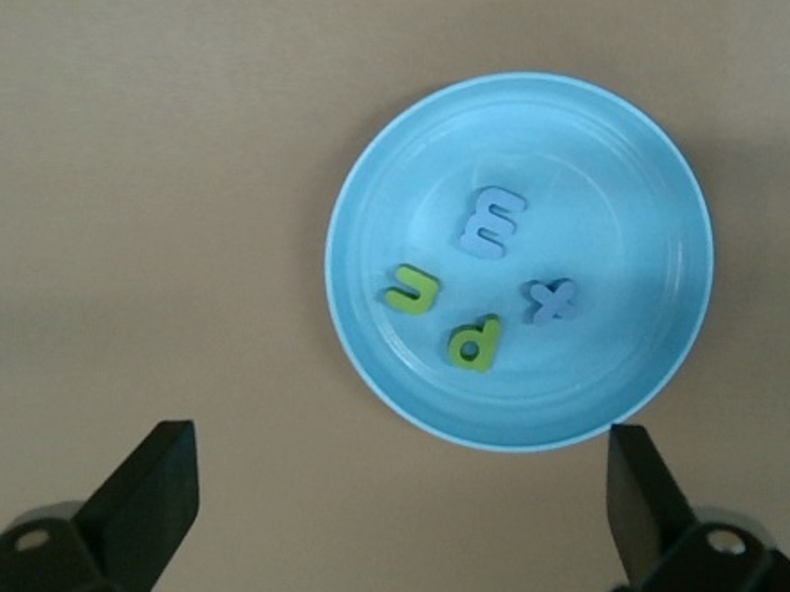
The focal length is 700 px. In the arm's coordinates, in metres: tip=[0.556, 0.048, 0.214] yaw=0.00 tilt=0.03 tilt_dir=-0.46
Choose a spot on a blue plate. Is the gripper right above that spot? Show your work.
Blue plate: at (518, 262)
Going straight down, the gripper lands at: (417, 277)
Gap right in the image: about 0.054 m
Gap up in the image: about 0.005 m
Image right, in the arm's axes = (cos(yaw), sin(yaw)) = (cos(0.00), sin(0.00)) = (1.000, 0.000)
Image up, in the arm's axes = (-sin(yaw), cos(yaw)) = (0.000, 1.000)
Move = gap right * image right + gap up * image up = 0.054 * (1.000, 0.000) + 0.005 * (0.000, 1.000) = (0.054, 0.005) m
Goal = tip + move = (0.556, 0.048) + (0.054, 0.005) = (0.610, 0.053) m
Distance to move = sqrt(0.054^2 + 0.005^2) = 0.054 m
Lined up (within 0.02 m)? 0.054 >= 0.02, so no
